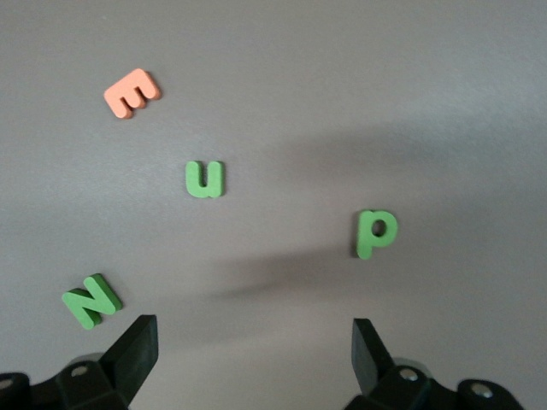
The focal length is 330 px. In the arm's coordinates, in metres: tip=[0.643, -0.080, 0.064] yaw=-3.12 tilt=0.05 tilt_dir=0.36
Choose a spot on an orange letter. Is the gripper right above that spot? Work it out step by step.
Orange letter: pixel (124, 94)
Going straight down, the gripper lands at: (265, 287)
Offset right in the image ≈ -0.088 m
Offset up in the image ≈ 0.132 m
Image right, in the arm's axes = (cos(yaw), sin(yaw)) = (cos(-3.12), sin(-3.12)) = (-1.000, -0.022)
Image up, in the arm's axes = (-sin(yaw), cos(yaw)) = (0.022, -1.000)
Move = offset right · image right + offset up · image up = -0.088 · (-1.000, -0.022) + 0.132 · (0.022, -1.000) = (0.091, -0.130) m
Target = tip + move = (0.643, -0.080) + (0.091, -0.130) = (0.734, -0.210) m
Distance to move = √(0.091² + (-0.130)²) = 0.159 m
Lined up (within 0.02 m)? 0.159 ≥ 0.02, so no
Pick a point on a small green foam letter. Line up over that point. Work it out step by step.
Small green foam letter: pixel (86, 305)
Going straight down, the gripper lands at: (265, 287)
Offset right in the image ≈ -0.127 m
Offset up in the image ≈ -0.011 m
Image right, in the arm's axes = (cos(yaw), sin(yaw)) = (cos(-3.12), sin(-3.12)) = (-1.000, -0.022)
Image up, in the arm's axes = (-sin(yaw), cos(yaw)) = (0.022, -1.000)
Move = offset right · image right + offset up · image up = -0.127 · (-1.000, -0.022) + (-0.011) · (0.022, -1.000) = (0.127, 0.014) m
Target = tip + move = (0.643, -0.080) + (0.127, 0.014) = (0.770, -0.066) m
Distance to move = √(0.127² + 0.014²) = 0.128 m
Already lined up (within 0.02 m)? 0.128 ≥ 0.02, so no
